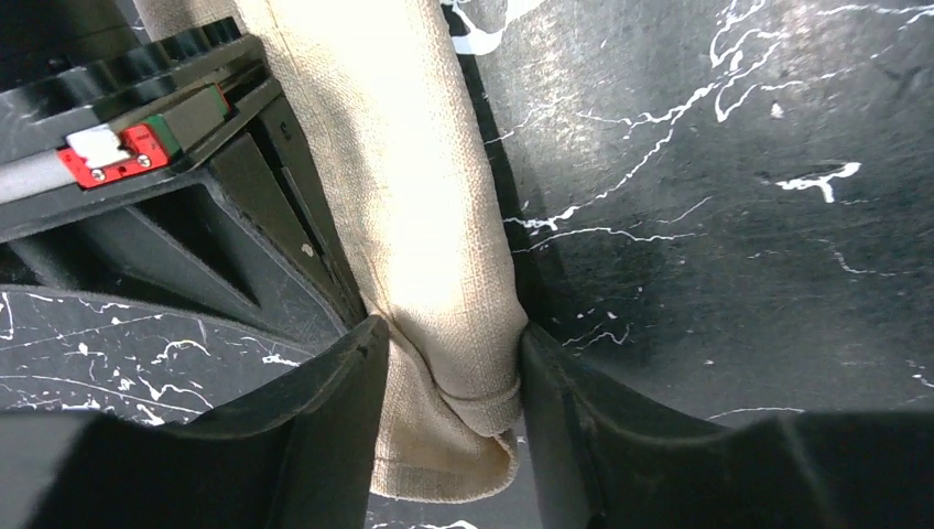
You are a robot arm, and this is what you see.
Query: whats the distance gripper tips -> the coarse-woven beige napkin seen at (402, 165)
Roughly is fine.
Result: approximately 5 cm
